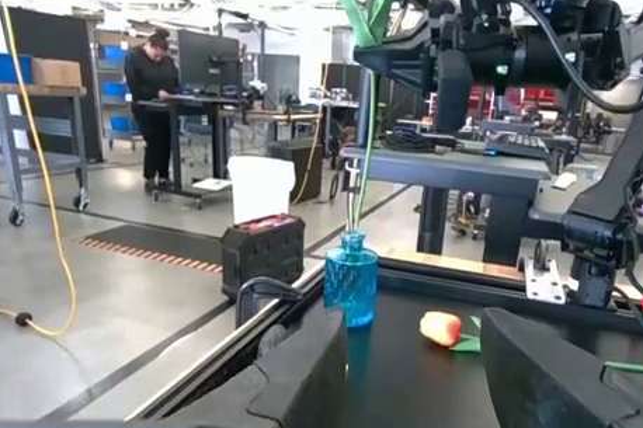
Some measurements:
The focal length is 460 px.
Counting only the direction the gripper points, the blue vase at (x=351, y=277) is ahead of the jaw tips by 0.385 metres.
Compared with the fingertips, the blue vase at (x=351, y=277) sits off to the side by 0.038 metres to the left.
